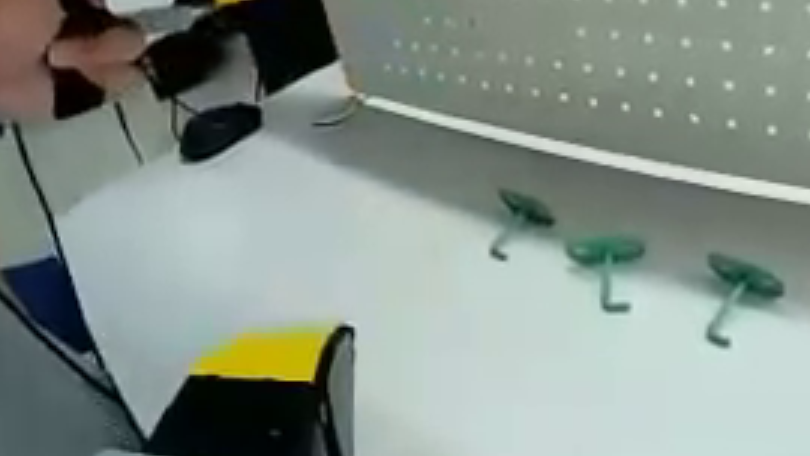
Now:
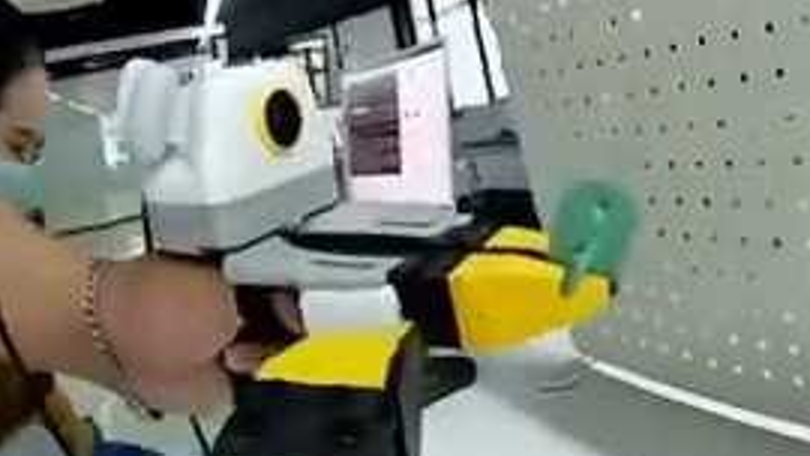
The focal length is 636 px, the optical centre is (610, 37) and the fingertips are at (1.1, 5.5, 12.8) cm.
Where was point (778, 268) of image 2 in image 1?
[545, 17]
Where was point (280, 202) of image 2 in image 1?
out of view
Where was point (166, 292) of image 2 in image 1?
[7, 2]
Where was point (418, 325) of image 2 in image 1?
out of view
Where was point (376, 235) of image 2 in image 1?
out of view
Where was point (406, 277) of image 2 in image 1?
out of view
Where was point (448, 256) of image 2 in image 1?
out of view
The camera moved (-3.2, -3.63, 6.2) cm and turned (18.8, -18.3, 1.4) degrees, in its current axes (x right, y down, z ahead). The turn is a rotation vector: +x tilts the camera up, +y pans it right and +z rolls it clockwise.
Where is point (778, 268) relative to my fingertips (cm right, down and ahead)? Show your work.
Same point in image 1: (545, 17)
Lens distortion: too large to triangulate
Estimated depth: about 36.5 cm
Right of the camera: about 10.4 cm
Down from the camera: about 14.3 cm
Offset = (right, down, depth) - fingertips = (10.4, 14.3, 36.5) - (1.1, 5.5, 12.8) = (9.3, 8.8, 23.7) cm
Is that point where the fingertips would close? no
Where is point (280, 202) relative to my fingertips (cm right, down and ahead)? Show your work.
Same point in image 1: out of view, so can't triangulate
Estimated depth: about 20.9 cm
Right of the camera: about -12.3 cm
Down from the camera: about 6.2 cm
Offset = (right, down, depth) - fingertips = (-12.3, 6.2, 20.9) - (1.1, 5.5, 12.8) = (-13.4, 0.7, 8.1) cm
Is that point where the fingertips would close? no
